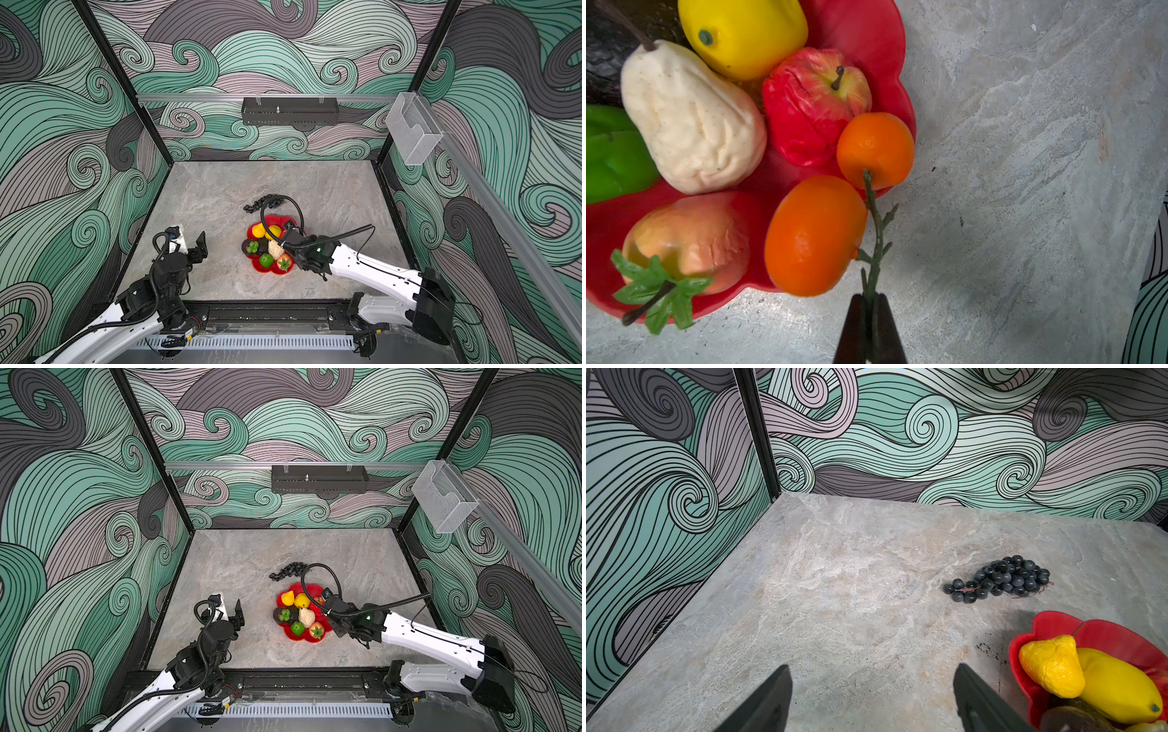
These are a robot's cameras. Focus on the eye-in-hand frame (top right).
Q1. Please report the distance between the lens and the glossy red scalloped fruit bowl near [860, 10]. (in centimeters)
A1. 17.8

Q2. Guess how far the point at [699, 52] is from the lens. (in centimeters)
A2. 12.3

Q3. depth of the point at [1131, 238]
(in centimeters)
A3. 34.7

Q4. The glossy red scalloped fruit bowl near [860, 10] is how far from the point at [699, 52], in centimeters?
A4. 11.4

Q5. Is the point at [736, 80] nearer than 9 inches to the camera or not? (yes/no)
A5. yes

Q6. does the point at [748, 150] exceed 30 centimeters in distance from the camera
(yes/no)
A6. no

